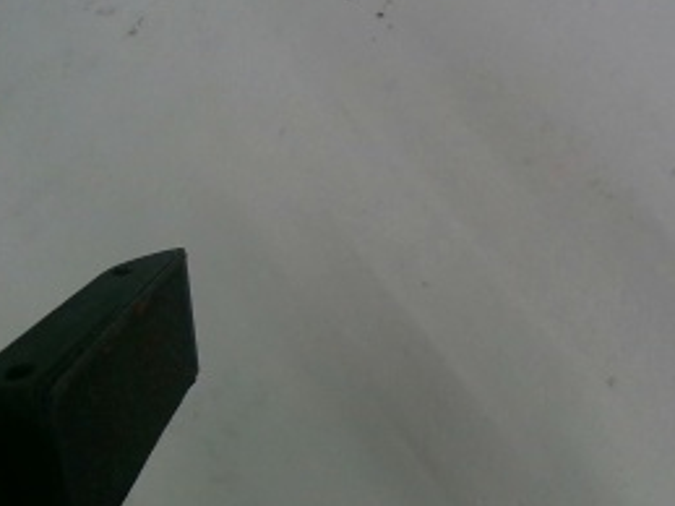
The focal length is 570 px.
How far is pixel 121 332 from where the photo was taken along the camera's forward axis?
3.09 inches

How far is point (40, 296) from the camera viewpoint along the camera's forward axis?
18.2 centimetres

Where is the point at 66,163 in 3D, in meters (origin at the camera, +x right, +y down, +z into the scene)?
(-0.086, -0.029, 0.190)

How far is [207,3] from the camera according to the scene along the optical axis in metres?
0.193

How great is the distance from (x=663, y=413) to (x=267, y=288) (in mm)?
116

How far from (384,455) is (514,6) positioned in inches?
5.63

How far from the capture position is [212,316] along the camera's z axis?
0.172 meters

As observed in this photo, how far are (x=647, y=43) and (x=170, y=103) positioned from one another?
153 millimetres

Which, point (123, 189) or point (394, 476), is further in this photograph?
point (123, 189)

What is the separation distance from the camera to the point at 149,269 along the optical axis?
0.092 metres

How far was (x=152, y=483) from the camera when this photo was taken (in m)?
0.165

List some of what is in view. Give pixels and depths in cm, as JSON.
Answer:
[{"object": "bare white sheet", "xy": [428, 189], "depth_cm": 16.8}]

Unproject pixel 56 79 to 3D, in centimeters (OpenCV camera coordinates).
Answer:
(-9.3, -5.8, 19.6)

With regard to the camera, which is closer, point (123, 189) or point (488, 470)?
point (488, 470)

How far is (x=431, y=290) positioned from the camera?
16.3cm

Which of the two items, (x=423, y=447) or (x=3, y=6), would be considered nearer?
(x=423, y=447)

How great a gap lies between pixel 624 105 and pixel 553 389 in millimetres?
88

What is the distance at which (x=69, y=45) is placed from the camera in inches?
7.80
